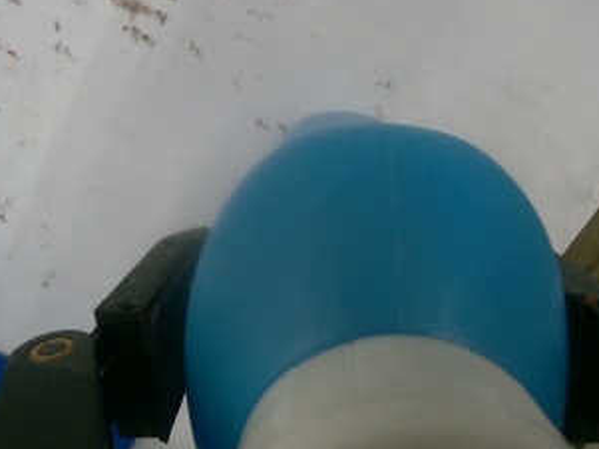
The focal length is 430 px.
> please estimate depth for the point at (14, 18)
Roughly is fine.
about 0.21 meters
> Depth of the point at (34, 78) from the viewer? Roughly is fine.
about 0.21 meters
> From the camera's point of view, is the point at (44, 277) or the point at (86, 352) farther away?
the point at (44, 277)
